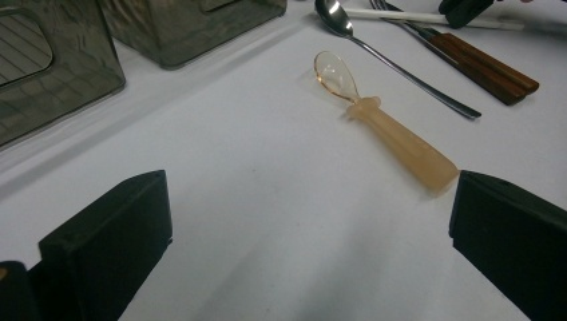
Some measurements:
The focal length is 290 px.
Q: In terms of depth, which comes first from the camera: point (488, 290) or the amber plastic spoon at (395, 137)? Answer in JSON.
A: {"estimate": "point (488, 290)"}
Q: Tell me the distance from the viewpoint to point (174, 214). Use millimetres. Roughly is fine. Answer in JSON.
A: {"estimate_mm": 143}
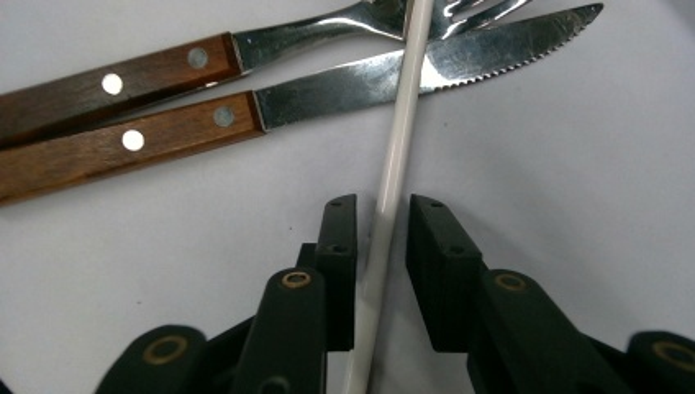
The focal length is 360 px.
Q: In terms of depth, which comes first from the camera: point (207, 278) or point (294, 366)? Answer in JSON.
A: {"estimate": "point (294, 366)"}
Q: Tell me the distance from the viewpoint to the white chopstick at (394, 164). Use millimetres. Roughly is fine. Answer in JSON.
A: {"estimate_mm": 104}
